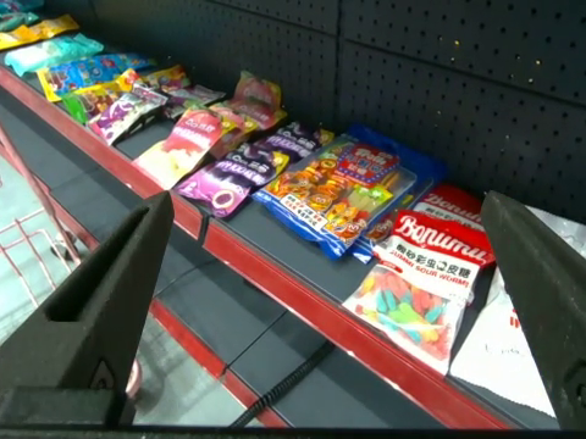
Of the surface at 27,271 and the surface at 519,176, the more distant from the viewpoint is the surface at 27,271.
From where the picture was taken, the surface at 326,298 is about 48.4 centimeters away.
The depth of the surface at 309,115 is 75.9 centimeters.
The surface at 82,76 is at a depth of 88.2 centimeters.
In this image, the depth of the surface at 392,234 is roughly 50.4 centimeters.
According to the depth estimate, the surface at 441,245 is 47.1 centimeters from the camera.
